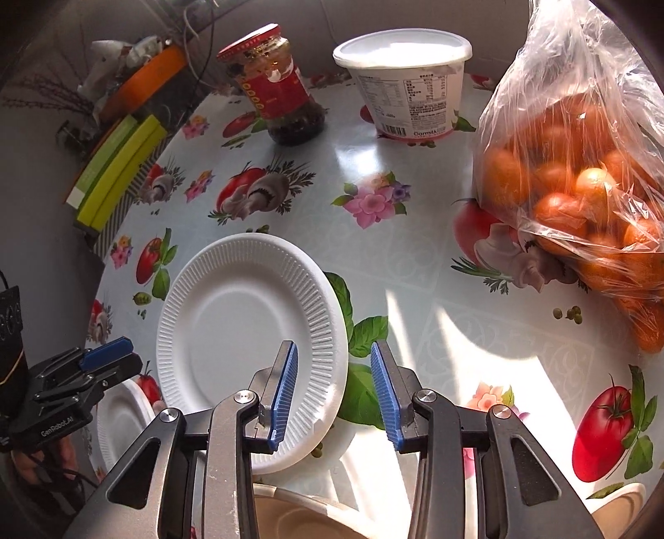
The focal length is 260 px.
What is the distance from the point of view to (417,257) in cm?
15.9

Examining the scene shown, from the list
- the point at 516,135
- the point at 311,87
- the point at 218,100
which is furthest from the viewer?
the point at 218,100

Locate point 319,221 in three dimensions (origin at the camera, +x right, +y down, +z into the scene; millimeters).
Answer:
(-9, -47, 196)

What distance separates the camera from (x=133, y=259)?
0.302 metres

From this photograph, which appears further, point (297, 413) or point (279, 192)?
point (279, 192)

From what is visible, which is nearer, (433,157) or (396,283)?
(396,283)

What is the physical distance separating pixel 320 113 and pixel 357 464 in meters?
0.311

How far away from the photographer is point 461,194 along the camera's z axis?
16.4 centimetres

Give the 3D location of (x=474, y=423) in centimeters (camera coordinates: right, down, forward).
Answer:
(4.7, 4.7, 6.5)

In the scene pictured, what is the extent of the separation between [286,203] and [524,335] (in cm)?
20.8

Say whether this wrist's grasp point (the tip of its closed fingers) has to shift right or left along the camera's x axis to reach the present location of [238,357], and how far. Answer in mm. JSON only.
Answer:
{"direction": "left", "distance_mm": 68}

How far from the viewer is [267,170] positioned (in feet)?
0.817

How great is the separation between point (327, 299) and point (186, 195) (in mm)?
280

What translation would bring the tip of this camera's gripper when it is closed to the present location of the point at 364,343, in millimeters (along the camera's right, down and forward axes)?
(18, 1, 20)

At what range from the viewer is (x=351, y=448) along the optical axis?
5.02 inches

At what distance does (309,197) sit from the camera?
0.210m

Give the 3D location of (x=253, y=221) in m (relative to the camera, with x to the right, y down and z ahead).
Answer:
(-0.071, -0.056, 0.222)

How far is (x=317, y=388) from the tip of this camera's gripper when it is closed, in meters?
0.028

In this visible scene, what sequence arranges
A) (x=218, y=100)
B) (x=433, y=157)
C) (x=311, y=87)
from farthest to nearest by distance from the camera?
(x=218, y=100), (x=311, y=87), (x=433, y=157)

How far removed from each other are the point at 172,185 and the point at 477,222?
416 mm

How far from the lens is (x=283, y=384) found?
3.47 inches

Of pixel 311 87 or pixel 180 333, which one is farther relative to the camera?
pixel 311 87

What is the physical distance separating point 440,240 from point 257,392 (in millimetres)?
141

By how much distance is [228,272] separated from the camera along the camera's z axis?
189 mm

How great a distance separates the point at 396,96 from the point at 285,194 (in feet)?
0.430

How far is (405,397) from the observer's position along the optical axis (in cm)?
7.7

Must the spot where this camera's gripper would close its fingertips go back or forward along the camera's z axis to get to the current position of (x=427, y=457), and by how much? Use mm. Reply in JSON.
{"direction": "back", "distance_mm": 78}
